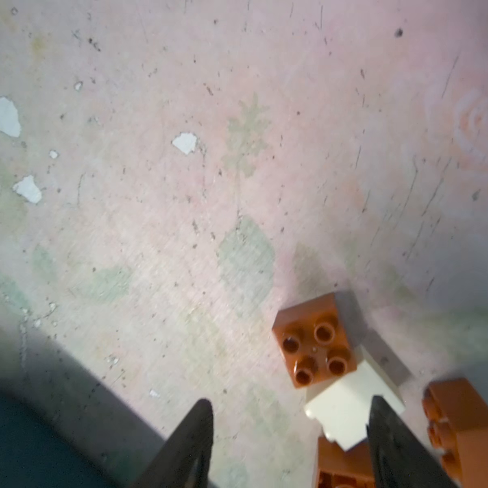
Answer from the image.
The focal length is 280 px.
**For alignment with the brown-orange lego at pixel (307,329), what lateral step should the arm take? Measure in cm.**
It's 1.2 centimetres right.

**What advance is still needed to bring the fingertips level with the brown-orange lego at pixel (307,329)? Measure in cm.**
Something like 3.8 centimetres.

